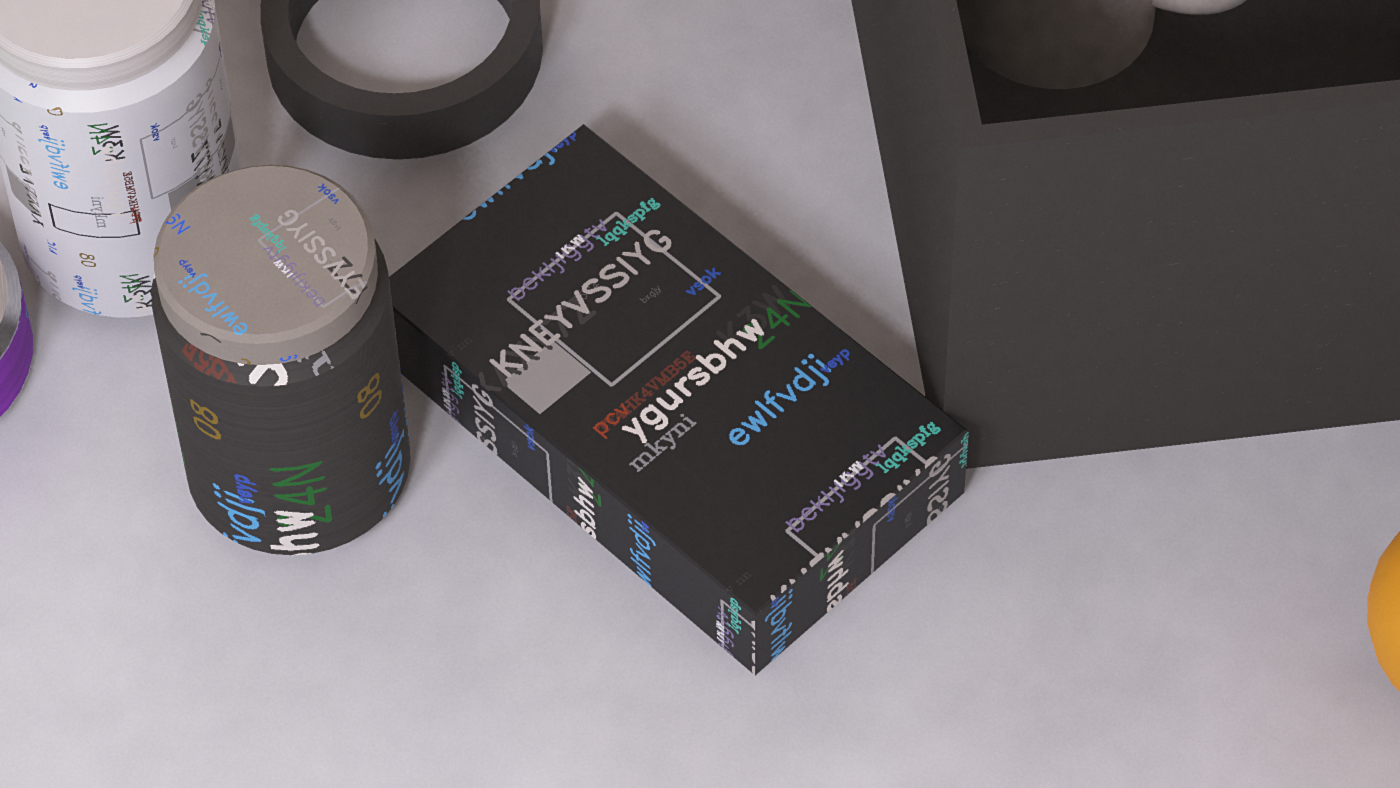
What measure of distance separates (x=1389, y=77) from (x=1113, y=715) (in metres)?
0.27

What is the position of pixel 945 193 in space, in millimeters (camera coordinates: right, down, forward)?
(73, -60, 1281)

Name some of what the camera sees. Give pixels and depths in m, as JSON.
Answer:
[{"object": "box", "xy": [673, 397], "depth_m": 1.349}]

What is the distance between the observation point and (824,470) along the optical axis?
1333 millimetres

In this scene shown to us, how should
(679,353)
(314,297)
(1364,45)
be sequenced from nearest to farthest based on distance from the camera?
1. (314,297)
2. (679,353)
3. (1364,45)

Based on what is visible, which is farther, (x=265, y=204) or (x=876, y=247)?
(x=876, y=247)

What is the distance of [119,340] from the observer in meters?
1.41

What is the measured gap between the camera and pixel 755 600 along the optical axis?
1307 millimetres

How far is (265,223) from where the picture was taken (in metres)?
1.29

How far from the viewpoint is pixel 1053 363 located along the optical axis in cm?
133.4

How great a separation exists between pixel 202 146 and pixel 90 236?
0.05 metres

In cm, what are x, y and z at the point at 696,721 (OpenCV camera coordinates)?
(-0.1, 10.1, 132.6)

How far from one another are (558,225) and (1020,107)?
0.571 ft

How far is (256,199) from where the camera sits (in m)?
1.29

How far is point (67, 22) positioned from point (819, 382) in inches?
10.19

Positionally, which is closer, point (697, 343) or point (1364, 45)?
point (697, 343)

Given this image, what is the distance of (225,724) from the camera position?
132.8 cm

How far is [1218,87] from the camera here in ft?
4.79
